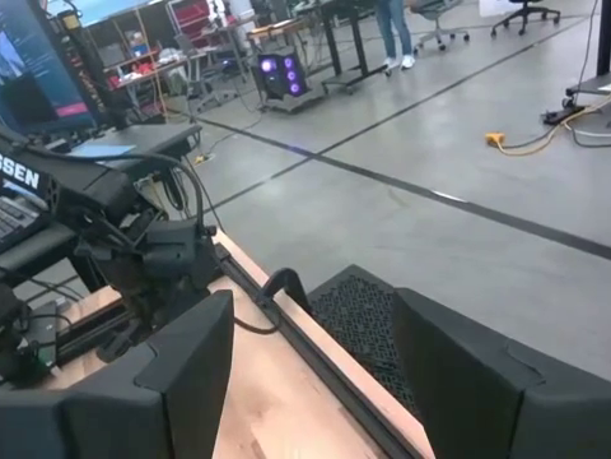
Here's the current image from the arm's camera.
The distance from the camera to the spot at 546,26 comes out to 4.84 meters.
The extra depth of the spot at 456,22 over the spot at 234,152 is 1.32 meters.
Measured in 3D, the distance from the spot at 357,389 to the spot at 189,393 is 0.40 meters.
In this image, the depth of the spot at 350,112 is roughly 4.15 meters.
The distance from the camera to the spot at 357,389 exceeds that to the spot at 189,393 by 0.37 meters.
Looking through the camera, the spot at 12,123 is about 1.11 meters away.
The 3D distance between the spot at 234,152 and the spot at 350,112 comes to 1.22 meters.
From the spot at 456,22 to the spot at 546,26 it is 1.05 meters.
